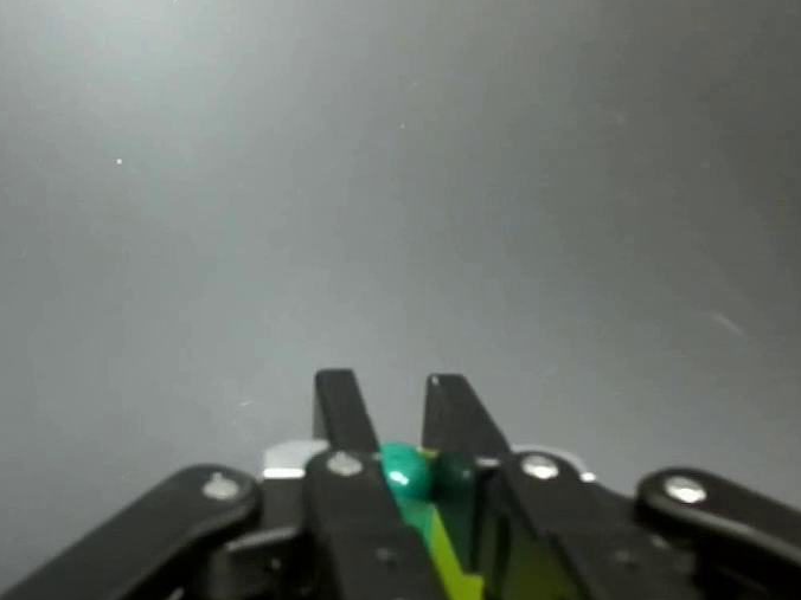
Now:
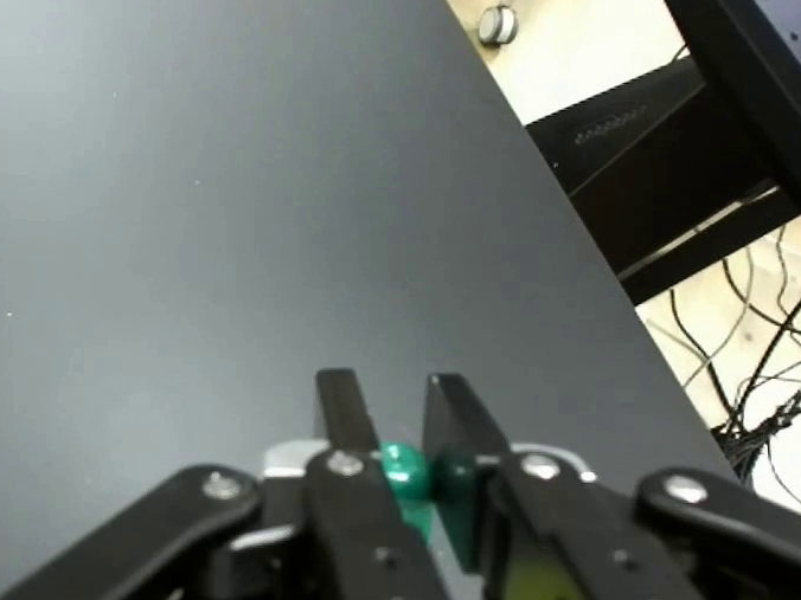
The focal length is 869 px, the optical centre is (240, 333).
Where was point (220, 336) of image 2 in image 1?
[429, 187]
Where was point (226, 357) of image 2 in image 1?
[439, 218]
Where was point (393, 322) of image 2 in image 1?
[691, 160]
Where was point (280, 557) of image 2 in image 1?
on the gripper
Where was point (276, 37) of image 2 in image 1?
out of view
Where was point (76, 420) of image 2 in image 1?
[220, 313]
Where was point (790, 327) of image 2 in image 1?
out of view
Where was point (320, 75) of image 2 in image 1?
out of view
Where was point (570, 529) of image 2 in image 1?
on the gripper
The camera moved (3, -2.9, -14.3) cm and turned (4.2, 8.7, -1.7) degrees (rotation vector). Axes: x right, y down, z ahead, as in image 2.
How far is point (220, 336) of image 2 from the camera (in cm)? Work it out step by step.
Match in image 1: (429, 187)
Lens distortion: small
Corrected for the turn = (429, 187) rotated by (-4.2, -8.7, 1.7) degrees = (296, 258)
Shift in y = 258 - 336 = -78 px
Pixels from centre = 258 - 333 = -75 px
Depth = (focal length * move down - pixels from centre * move ahead) / shift = (869 * (-2.9) - (-75) * (-14.3)) / (-78) = (-2520.1 - 1072.5) / (-78) = -3592.6 / (-78) = 46.1 cm
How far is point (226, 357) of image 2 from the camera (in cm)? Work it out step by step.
Match in image 1: (439, 218)
Lens distortion: small
Corrected for the turn = (439, 218) rotated by (-4.2, -8.7, 1.7) degrees = (305, 288)
Shift in x = 305 - 226 = 79 px
Pixels from centre = 305 - 240 = 65 px
Depth = (focal length * move right - pixels from centre * move ahead) / shift = (869 * 3 - 65 * (-14.3)) / 79 = (2607 - (-929.5)) / 79 = 3536.5 / 79 = 44.8 cm
